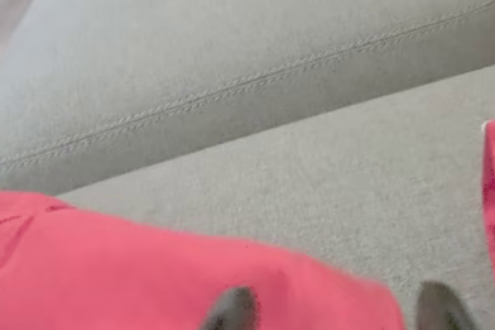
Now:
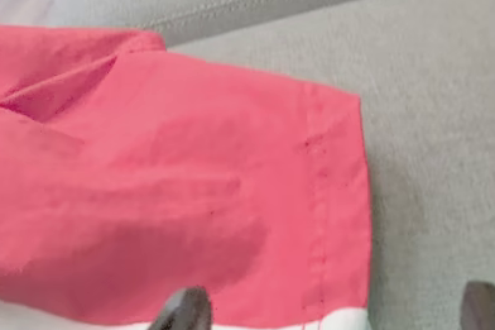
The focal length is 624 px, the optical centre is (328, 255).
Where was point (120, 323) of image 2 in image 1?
out of view
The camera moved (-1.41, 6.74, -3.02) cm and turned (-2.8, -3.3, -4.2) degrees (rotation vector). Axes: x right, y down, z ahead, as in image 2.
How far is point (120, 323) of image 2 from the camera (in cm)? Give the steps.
Same point in image 1: out of view, so can't triangulate
Depth by eye ≈ 17.5 cm
